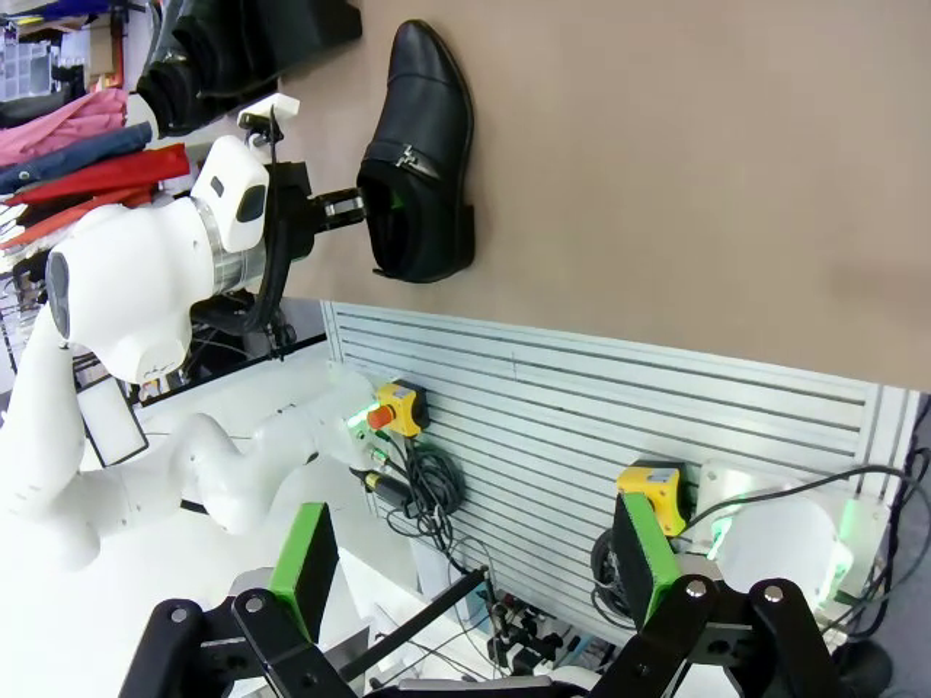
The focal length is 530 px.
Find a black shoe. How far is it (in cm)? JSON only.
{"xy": [412, 175], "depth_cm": 47.0}
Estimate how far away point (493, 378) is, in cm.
80.8
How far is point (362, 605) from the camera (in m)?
1.239
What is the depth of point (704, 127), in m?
0.344
